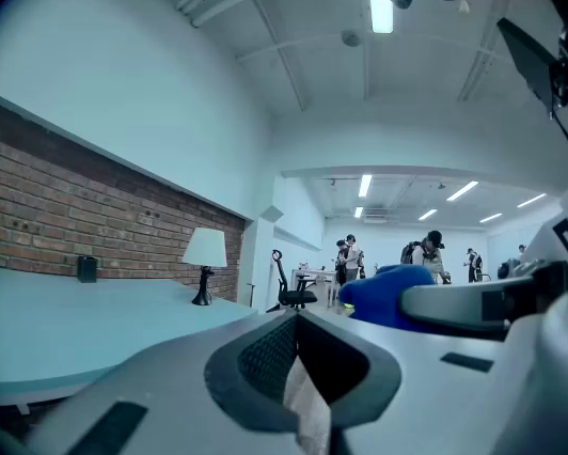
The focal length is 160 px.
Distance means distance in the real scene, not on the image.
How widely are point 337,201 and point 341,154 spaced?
3.516m

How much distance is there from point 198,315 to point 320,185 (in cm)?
421.8

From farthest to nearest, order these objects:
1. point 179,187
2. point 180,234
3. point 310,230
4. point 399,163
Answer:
1. point 310,230
2. point 399,163
3. point 180,234
4. point 179,187

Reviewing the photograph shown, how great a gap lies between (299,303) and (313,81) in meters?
3.219

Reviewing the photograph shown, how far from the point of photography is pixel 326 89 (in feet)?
6.073

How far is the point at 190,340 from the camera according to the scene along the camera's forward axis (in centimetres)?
6.3

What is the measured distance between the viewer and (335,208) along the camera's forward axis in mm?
5651

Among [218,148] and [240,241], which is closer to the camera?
[218,148]

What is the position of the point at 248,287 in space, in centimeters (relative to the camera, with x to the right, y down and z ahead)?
(-43.4, 72.2, 185.5)

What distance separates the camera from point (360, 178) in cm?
366.9

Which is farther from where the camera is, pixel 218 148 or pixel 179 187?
pixel 218 148

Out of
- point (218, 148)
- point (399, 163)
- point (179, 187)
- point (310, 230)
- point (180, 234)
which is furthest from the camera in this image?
point (310, 230)

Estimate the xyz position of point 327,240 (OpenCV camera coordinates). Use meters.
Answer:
(1.588, 0.495, 5.775)

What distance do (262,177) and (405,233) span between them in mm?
5719

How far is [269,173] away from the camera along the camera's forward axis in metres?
2.056

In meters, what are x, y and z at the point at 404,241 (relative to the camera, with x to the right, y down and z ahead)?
(4.414, 0.537, 5.030)

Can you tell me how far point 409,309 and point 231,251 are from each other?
72.98 inches

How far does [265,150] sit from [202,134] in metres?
1.128

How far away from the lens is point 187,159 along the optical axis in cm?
108.1

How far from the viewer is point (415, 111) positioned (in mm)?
1547

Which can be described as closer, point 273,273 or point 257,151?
point 257,151

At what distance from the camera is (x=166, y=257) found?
1.078m

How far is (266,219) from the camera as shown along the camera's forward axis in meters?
2.153
